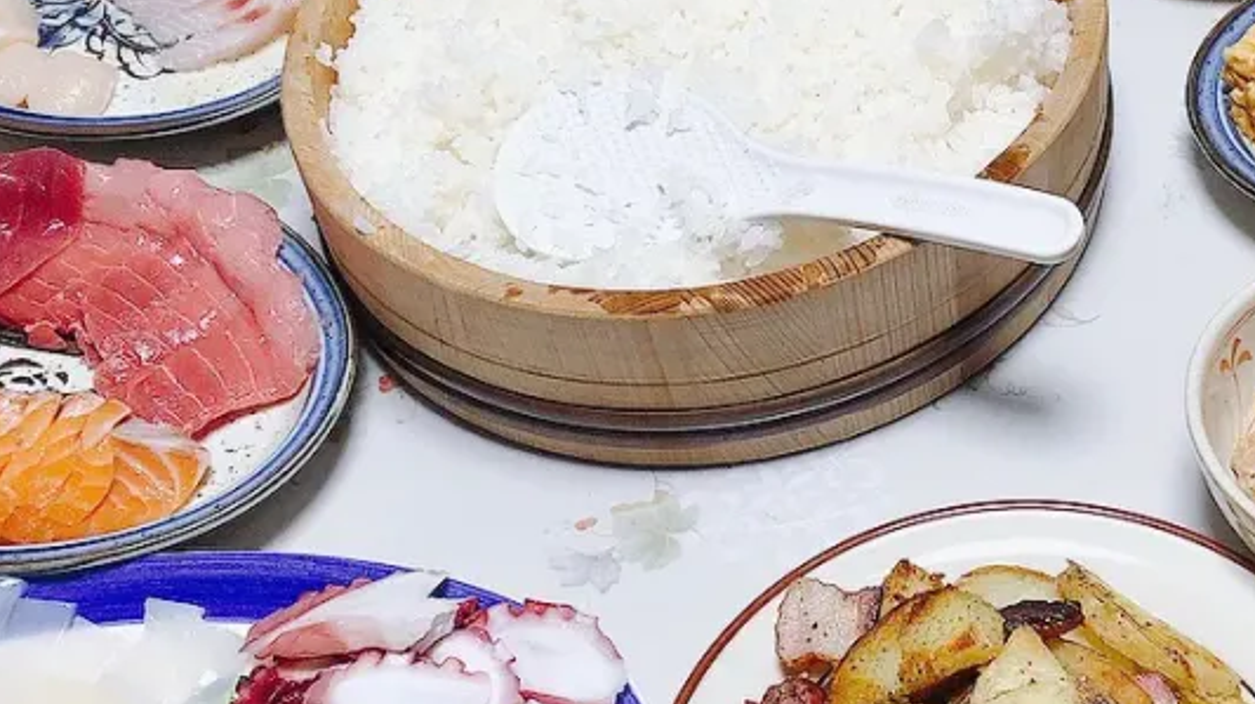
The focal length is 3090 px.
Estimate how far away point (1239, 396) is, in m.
1.100
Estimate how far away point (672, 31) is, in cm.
119.7
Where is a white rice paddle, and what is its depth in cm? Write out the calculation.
Location: (731, 182)
Endpoints: (500, 158), (1084, 224)
Apparent span = sqrt((1084 - 500)**2 + (224 - 158)**2) = 588 px
Actual span ~ 21.4 cm
Depth = focal length * actual span / apparent span = 3090 * 21.4 / 588 = 112.5 cm
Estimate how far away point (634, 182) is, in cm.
113.4
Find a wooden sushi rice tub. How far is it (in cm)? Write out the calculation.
Location: (752, 323)
Endpoints: (370, 330), (1105, 12)
Apparent span = sqrt((1105 - 370)**2 + (330 - 12)**2) = 801 px
Actual span ~ 29.1 cm
Depth = focal length * actual span / apparent span = 3090 * 29.1 / 801 = 112.3 cm
